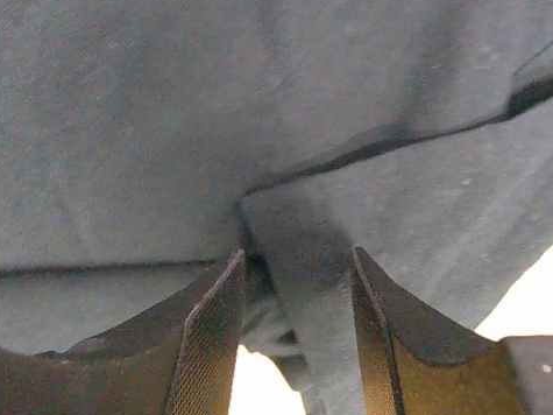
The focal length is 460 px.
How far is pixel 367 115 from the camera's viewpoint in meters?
0.143

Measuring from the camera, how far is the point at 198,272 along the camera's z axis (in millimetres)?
156

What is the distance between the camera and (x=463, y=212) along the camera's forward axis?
6.34 inches

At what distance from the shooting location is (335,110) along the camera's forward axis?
0.140 metres

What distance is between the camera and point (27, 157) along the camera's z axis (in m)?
0.127

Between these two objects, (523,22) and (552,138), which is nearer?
(523,22)

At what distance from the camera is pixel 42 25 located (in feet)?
0.367

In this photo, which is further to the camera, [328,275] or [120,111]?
[328,275]

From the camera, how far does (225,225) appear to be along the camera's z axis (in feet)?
0.495

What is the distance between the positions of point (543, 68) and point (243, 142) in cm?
10.5

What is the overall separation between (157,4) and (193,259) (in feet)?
0.256

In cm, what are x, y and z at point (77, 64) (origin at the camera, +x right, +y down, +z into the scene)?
(-5.0, -3.6, 11.8)

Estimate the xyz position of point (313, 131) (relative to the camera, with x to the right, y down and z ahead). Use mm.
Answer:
(12, -24, 142)

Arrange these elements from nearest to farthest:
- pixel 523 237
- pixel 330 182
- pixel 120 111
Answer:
pixel 120 111
pixel 330 182
pixel 523 237

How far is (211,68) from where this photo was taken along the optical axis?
12.5cm

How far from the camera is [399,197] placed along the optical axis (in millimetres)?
154

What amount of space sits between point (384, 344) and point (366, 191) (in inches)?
3.26

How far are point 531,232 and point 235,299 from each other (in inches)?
5.10

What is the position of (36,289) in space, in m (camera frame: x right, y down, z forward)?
(-0.072, 0.025, 0.144)

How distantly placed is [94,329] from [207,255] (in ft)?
0.151

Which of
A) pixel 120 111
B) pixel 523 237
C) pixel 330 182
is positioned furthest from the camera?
pixel 523 237

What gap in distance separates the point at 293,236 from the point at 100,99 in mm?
71
